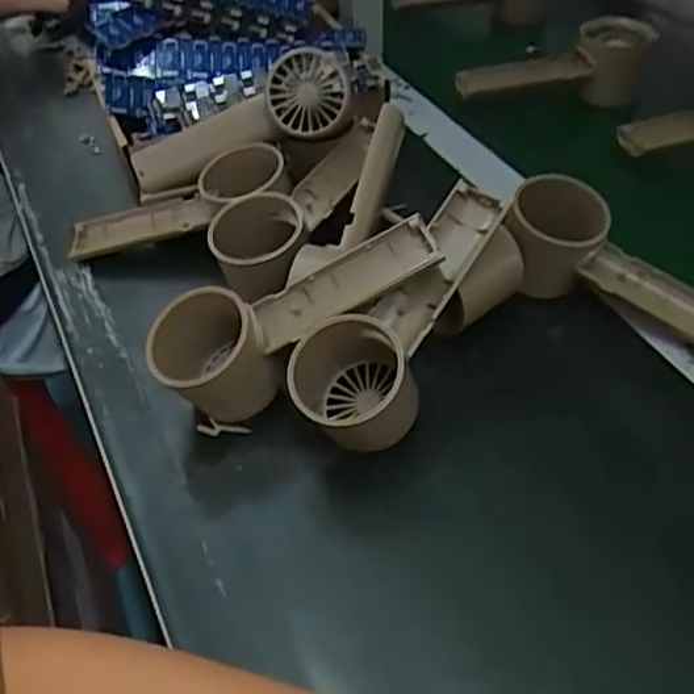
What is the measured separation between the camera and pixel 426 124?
634 millimetres

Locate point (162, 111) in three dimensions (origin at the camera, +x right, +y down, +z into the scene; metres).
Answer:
(-0.134, -0.171, 0.538)

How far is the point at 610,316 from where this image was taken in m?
0.447

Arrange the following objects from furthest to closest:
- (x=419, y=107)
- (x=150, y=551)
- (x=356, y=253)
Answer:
(x=419, y=107) → (x=356, y=253) → (x=150, y=551)

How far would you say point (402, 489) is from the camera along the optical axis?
38.0cm

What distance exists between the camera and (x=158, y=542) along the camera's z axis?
0.361 m

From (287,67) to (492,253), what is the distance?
19.5 cm

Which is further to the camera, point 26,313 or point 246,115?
point 26,313

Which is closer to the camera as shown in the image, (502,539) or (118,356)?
(502,539)

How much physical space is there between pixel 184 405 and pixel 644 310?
0.275m

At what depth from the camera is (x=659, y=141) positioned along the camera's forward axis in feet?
1.801

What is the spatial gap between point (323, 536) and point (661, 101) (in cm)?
48.6

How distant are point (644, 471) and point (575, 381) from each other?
6.1cm

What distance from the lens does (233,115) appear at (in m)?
0.511

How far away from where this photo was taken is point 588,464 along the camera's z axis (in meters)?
0.392

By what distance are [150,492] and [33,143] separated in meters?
0.416

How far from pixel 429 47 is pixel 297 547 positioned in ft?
1.966

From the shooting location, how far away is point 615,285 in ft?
1.471

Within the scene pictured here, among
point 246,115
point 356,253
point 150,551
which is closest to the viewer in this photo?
point 150,551

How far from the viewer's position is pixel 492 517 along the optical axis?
37.3 cm

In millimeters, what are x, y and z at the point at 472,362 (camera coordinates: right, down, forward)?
(70, 8, 412)

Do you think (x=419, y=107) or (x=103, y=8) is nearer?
(x=103, y=8)

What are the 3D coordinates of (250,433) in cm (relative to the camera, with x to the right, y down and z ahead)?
(-5.3, 4.7, 40.6)
